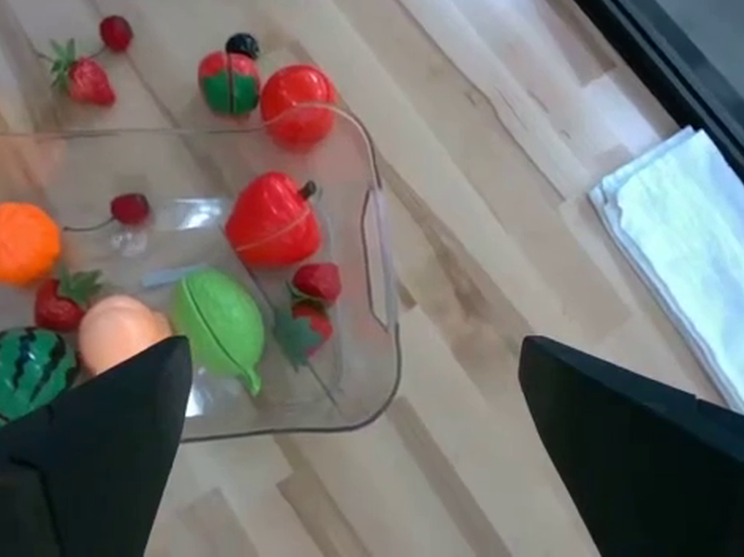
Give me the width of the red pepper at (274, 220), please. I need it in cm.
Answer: 5.5 cm
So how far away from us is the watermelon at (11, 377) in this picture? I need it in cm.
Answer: 26.6 cm
